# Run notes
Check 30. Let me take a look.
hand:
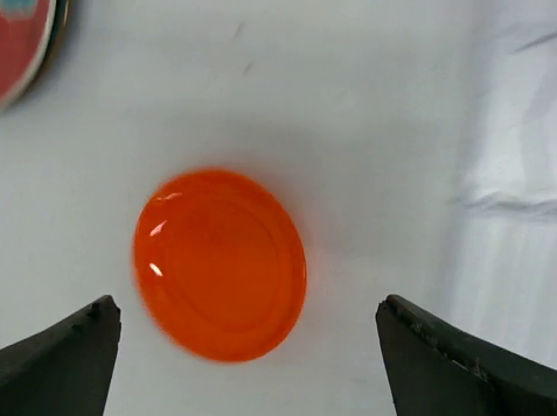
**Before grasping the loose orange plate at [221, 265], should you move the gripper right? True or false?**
False

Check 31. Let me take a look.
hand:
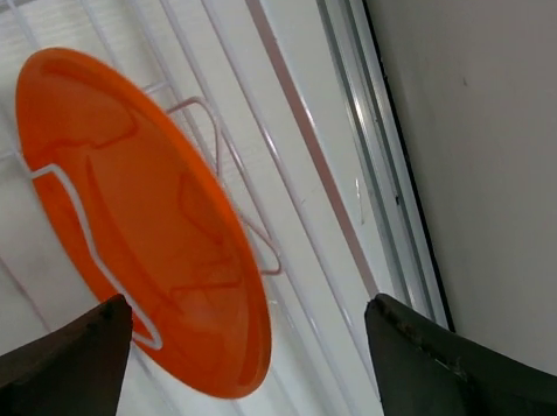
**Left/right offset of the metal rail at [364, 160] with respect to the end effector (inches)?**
Right 3.1 inches

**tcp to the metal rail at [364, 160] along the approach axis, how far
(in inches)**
6.3 inches

